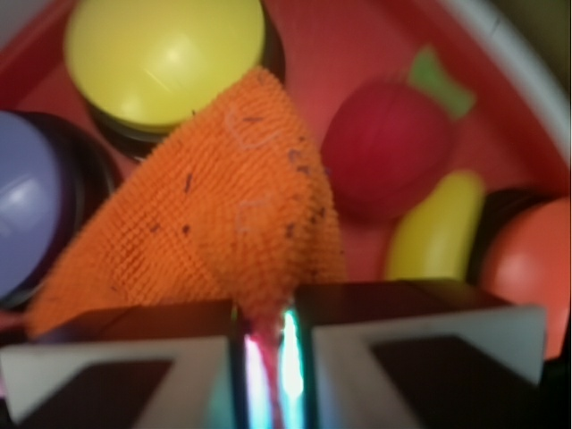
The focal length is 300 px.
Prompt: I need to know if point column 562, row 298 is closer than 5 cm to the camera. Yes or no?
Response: no

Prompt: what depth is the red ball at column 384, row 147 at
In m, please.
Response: Around 0.093 m.

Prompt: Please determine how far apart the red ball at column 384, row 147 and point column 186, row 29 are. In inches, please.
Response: They're about 3.1 in apart.

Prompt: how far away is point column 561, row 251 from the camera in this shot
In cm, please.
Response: The depth is 9.5 cm.

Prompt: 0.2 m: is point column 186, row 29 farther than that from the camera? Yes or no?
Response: no

